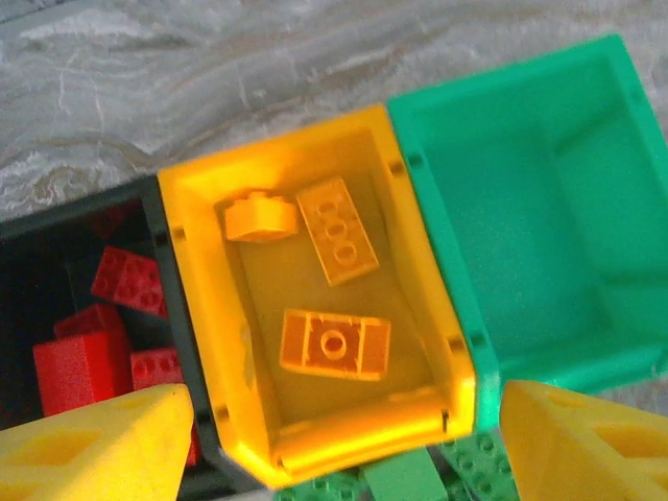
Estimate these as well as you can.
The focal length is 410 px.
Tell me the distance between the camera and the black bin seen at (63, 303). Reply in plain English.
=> The depth of the black bin seen at (63, 303) is 270 mm.
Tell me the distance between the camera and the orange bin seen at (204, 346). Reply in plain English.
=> The depth of the orange bin seen at (204, 346) is 195 mm.
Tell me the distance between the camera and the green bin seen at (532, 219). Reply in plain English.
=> The depth of the green bin seen at (532, 219) is 267 mm.
